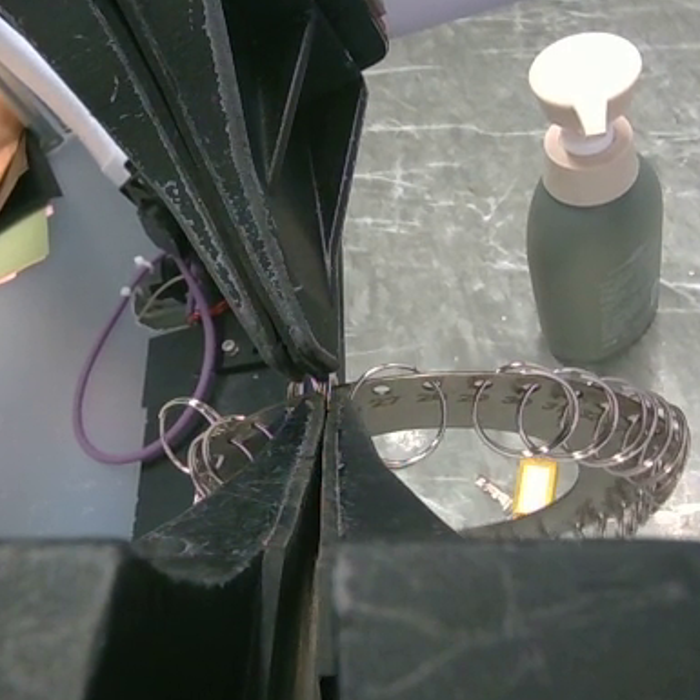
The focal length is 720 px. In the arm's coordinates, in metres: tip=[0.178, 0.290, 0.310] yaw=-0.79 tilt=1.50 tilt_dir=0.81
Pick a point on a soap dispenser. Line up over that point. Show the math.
Soap dispenser: pixel (595, 217)
Going straight down, the gripper lands at: (325, 412)
Gap right in the image ~ 0.080 m
Gap up in the image ~ 0.181 m
Image right, in the arm's axes = (cos(yaw), sin(yaw)) = (cos(-0.79), sin(-0.79)) = (0.704, -0.710)
Image up, in the arm's axes = (-sin(yaw), cos(yaw)) = (0.710, 0.704)
Move = gap right * image right + gap up * image up = 0.080 * (0.704, -0.710) + 0.181 * (0.710, 0.704) = (0.185, 0.071) m
Goal = tip + move = (0.178, 0.290) + (0.185, 0.071) = (0.363, 0.361) m
Length of the move = sqrt(0.185**2 + 0.071**2) = 0.198 m
Lined up to begin with (within 0.02 m)? 0.198 >= 0.02, so no
